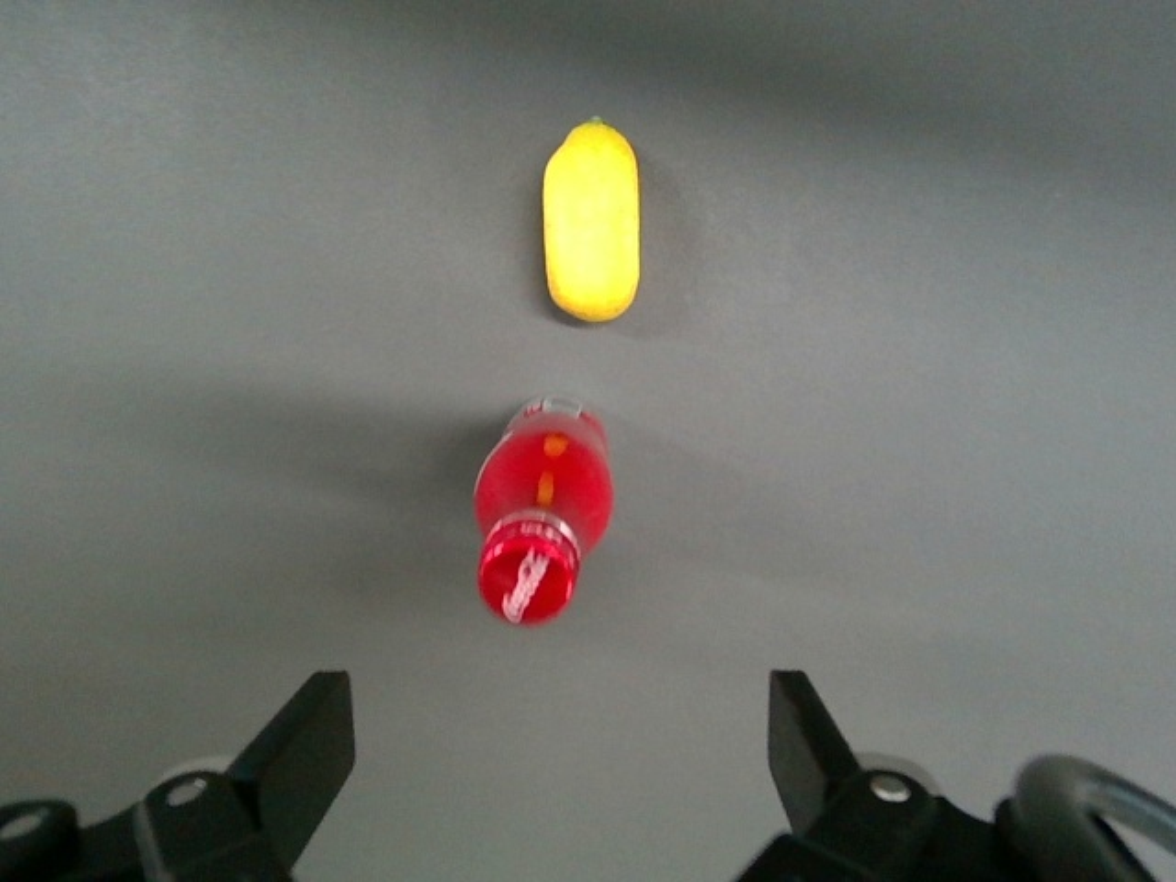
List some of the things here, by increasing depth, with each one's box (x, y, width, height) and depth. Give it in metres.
- red bottle: [474, 397, 140, 228]; 0.217 m
- yellow squash: [544, 118, 95, 204]; 0.284 m

